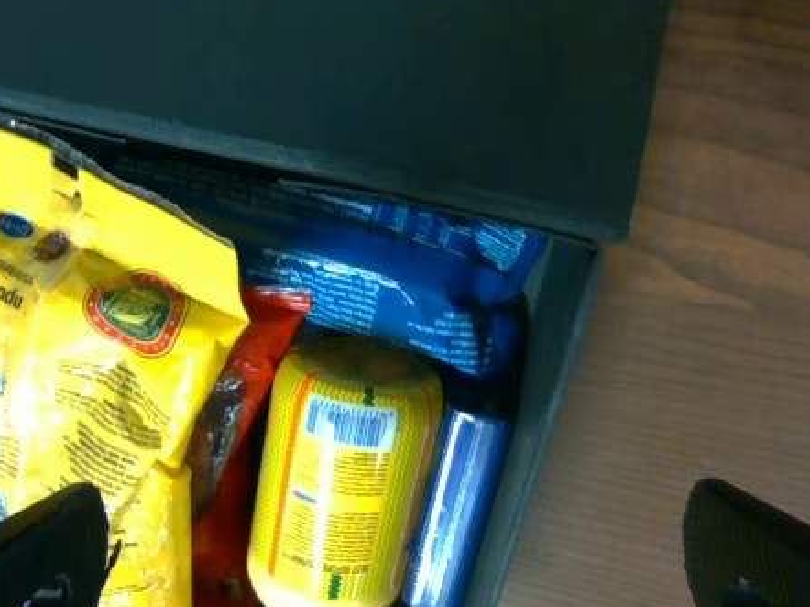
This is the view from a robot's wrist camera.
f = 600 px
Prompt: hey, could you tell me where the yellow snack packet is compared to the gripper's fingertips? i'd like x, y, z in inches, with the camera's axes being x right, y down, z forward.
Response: [-3.0, -1.3, 2.6]

